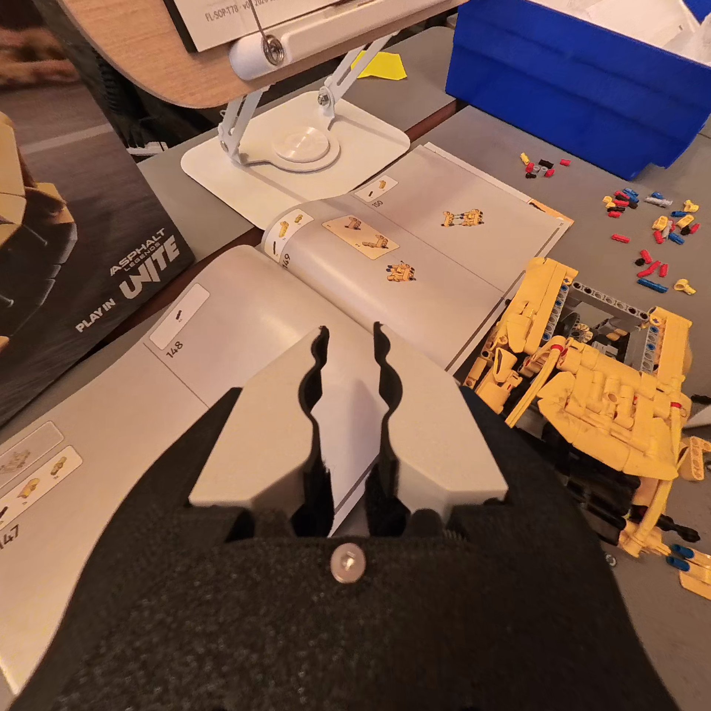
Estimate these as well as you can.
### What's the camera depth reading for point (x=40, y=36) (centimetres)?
about 13.4 centimetres

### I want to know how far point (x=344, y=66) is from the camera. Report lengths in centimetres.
about 31.4 centimetres

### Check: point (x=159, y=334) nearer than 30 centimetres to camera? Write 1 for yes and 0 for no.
1

